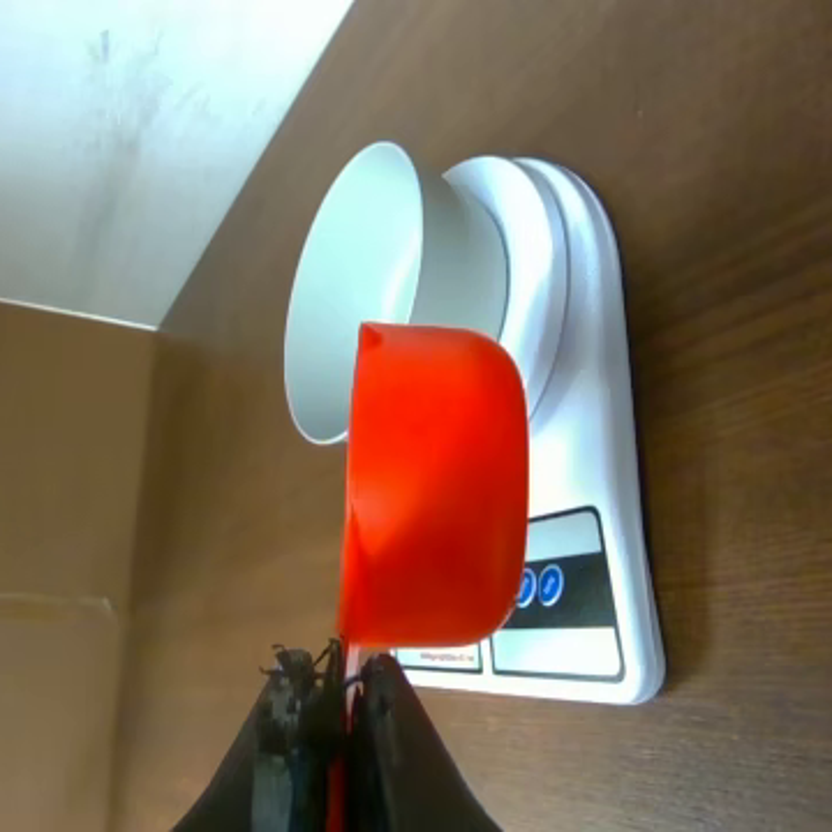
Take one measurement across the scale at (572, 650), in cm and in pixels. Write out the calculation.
True size ≈ 19.4 cm
Edges: (527, 694), (574, 174)
Apparent size = sqrt((574 - 527)^2 + (694 - 174)^2) = 522 px
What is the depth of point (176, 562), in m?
0.82
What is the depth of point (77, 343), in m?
1.10
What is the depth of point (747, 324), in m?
0.23
